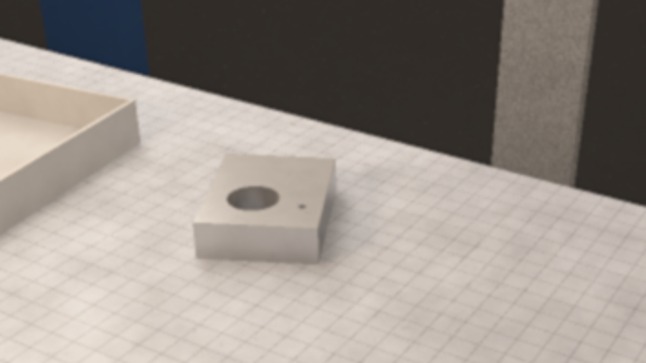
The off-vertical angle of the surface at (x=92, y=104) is 0 deg.
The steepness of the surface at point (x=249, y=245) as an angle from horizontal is 90 deg.
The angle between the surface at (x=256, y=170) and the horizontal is 0 deg.
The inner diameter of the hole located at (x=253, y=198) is 47 millimetres.
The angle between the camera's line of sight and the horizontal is 27 deg.
